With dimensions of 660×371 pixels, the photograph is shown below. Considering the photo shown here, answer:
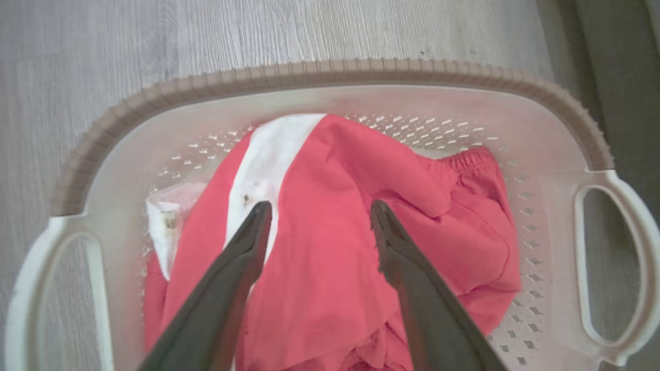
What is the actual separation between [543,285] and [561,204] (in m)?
0.064

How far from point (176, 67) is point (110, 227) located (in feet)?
0.753

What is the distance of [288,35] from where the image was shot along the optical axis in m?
0.305

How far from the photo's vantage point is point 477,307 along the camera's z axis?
0.612 ft

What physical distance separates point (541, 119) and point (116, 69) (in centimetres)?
40.3

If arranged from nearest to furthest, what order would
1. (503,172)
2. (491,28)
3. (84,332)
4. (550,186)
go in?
1. (550,186)
2. (503,172)
3. (84,332)
4. (491,28)

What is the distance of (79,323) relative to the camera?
25.2 centimetres

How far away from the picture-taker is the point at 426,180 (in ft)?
0.494

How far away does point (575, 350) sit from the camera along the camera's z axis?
0.155m

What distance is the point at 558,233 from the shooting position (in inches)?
6.68

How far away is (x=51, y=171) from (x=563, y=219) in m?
0.476

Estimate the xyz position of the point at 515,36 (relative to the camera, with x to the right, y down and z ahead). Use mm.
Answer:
(265, -198, 343)

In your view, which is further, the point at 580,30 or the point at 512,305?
the point at 580,30

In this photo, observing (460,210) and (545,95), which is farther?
(460,210)

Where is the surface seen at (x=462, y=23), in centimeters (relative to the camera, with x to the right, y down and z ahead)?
(18.3, -20.9, 33.5)

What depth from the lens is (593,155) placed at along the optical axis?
5.45 inches

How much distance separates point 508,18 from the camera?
13.57 inches

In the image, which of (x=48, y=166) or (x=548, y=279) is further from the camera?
(x=48, y=166)

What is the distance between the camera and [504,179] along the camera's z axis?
0.194 metres

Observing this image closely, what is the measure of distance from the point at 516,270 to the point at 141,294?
0.825 ft

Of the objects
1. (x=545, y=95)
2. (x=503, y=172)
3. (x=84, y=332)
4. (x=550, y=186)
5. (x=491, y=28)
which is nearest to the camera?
(x=545, y=95)

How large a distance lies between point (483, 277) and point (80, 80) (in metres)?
0.440

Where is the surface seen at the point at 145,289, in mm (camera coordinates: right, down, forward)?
(-111, 69, 148)
